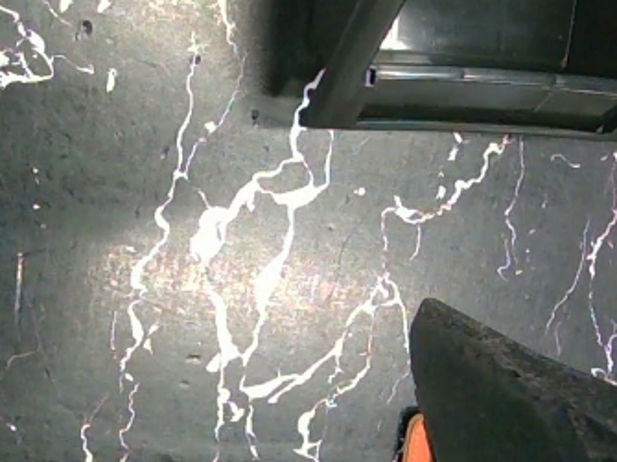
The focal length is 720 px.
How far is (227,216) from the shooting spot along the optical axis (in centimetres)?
25.6

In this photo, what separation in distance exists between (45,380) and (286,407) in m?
0.092

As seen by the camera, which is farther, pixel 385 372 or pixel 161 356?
pixel 385 372

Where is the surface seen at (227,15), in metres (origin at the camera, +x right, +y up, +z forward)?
(-0.027, 0.072, 0.240)

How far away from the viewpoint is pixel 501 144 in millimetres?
284

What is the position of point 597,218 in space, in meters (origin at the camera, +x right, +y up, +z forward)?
(0.113, 0.005, 0.304)

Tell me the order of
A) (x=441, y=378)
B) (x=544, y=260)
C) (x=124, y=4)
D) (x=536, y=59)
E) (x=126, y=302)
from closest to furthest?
(x=441, y=378) → (x=124, y=4) → (x=126, y=302) → (x=536, y=59) → (x=544, y=260)

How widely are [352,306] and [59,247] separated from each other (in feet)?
0.364

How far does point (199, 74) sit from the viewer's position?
0.793 feet

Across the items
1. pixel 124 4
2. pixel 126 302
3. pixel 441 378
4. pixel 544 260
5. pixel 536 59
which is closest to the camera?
pixel 441 378

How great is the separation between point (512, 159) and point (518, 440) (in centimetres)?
19.7

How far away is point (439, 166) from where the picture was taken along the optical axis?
0.278 m

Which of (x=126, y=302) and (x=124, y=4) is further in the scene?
(x=126, y=302)

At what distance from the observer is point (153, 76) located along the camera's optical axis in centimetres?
23.7

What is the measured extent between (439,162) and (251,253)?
3.06 inches

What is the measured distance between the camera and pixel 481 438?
0.117 meters

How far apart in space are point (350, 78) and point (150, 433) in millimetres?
150

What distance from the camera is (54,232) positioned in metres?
0.238

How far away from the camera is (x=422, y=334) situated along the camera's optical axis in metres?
0.146

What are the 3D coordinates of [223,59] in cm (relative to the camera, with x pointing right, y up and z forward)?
(-2.9, 5.8, 24.3)

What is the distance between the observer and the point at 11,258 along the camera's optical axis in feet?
0.771

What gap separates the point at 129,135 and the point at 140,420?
0.106 m

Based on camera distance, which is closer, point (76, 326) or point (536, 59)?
point (76, 326)
